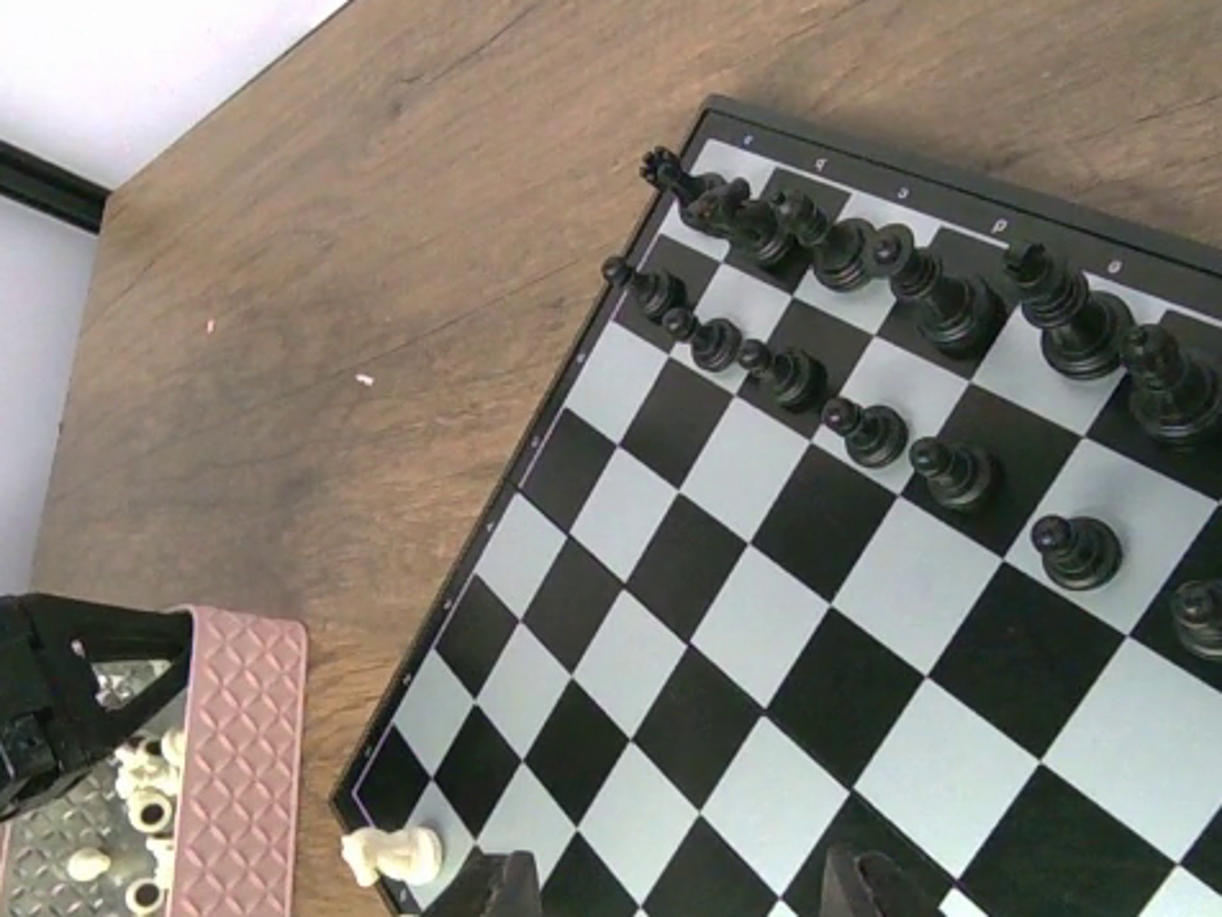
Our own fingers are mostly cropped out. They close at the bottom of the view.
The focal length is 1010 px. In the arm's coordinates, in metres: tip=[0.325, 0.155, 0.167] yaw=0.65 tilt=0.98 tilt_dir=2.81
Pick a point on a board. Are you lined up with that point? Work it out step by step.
Board: at (714, 653)
Spot straight below the gripper: (1120, 901)
Offset right in the picture ≈ -0.096 m
Offset up in the picture ≈ 0.063 m
Picture right, in the arm's axes = (cos(yaw), sin(yaw)) = (cos(0.65), sin(0.65)) = (0.796, 0.605)
Picture up, in the arm's axes = (-sin(yaw), cos(yaw)) = (-0.605, 0.796)
Move = offset right × picture right + offset up × picture up = -0.096 × (0.796, 0.605) + 0.063 × (-0.605, 0.796) = (-0.115, -0.008) m
Target = tip + move = (0.325, 0.155) + (-0.115, -0.008) = (0.210, 0.147) m
Distance to move = √((-0.115)² + (-0.008)²) = 0.115 m
Lined up (within 0.02 m)? 0.115 ≥ 0.02, so no
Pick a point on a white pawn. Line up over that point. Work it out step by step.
White pawn: at (406, 859)
Spot straight below the gripper: (1120, 901)
Offset right in the picture ≈ -0.211 m
Offset up in the picture ≈ 0.010 m
Picture right, in the arm's axes = (cos(yaw), sin(yaw)) = (cos(0.65), sin(0.65)) = (0.796, 0.605)
Picture up, in the arm's axes = (-sin(yaw), cos(yaw)) = (-0.605, 0.796)
Move = offset right × picture right + offset up × picture up = -0.211 × (0.796, 0.605) + 0.010 × (-0.605, 0.796) = (-0.174, -0.120) m
Target = tip + move = (0.325, 0.155) + (-0.174, -0.120) = (0.151, 0.035) m
Distance to move = √((-0.174)² + (-0.120)²) = 0.211 m
Lined up before the move (within 0.02 m)? 0.211 ≥ 0.02, so no
